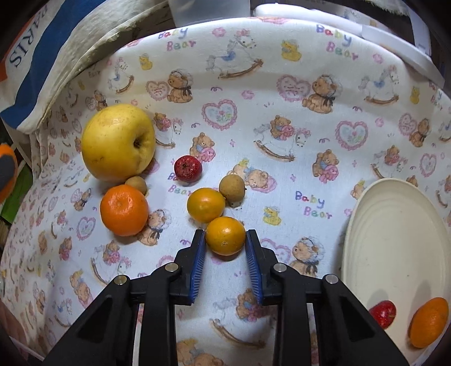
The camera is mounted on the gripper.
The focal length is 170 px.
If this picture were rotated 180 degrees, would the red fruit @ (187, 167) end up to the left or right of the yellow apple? left
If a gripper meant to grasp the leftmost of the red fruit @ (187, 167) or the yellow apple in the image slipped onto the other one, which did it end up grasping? the red fruit
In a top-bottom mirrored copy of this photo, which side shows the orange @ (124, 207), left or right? left
